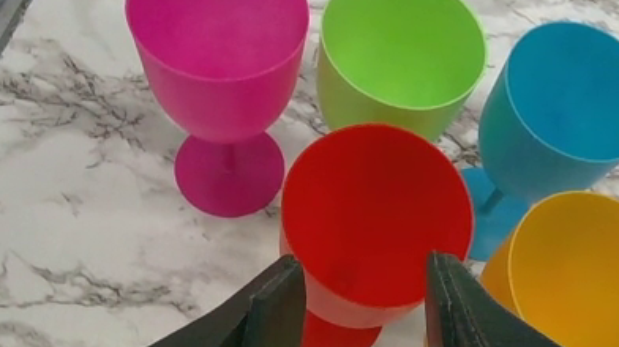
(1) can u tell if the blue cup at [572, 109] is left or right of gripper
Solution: right
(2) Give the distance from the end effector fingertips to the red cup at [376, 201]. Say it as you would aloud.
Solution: one hundred fifty-eight millimetres
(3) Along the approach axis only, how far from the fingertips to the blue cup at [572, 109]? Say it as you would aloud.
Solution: one hundred ninety-two millimetres
